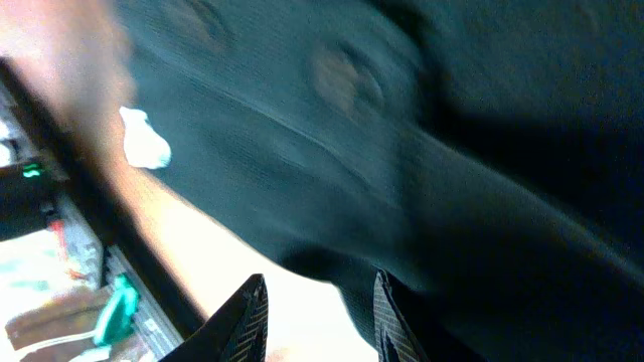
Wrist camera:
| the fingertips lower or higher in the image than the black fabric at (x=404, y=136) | lower |
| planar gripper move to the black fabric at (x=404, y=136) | 2.8 cm to the right, then 3.9 cm up |
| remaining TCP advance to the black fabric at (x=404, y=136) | 3.2 cm |
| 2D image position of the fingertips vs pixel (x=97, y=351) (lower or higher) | higher |
